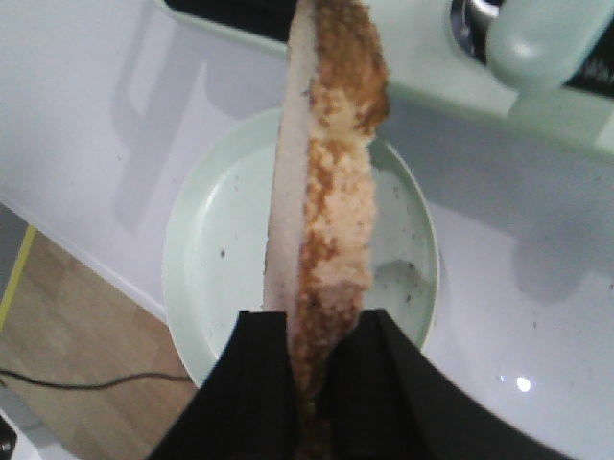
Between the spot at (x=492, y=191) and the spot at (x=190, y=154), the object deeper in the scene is the spot at (x=190, y=154).
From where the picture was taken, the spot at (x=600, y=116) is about 6.7 in away.
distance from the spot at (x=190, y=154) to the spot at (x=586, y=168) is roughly 9.8 in
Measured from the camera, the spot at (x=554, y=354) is 8.7 in away.
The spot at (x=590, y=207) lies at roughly 8.7 in from the camera.
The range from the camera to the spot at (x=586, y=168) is 8.7 in.
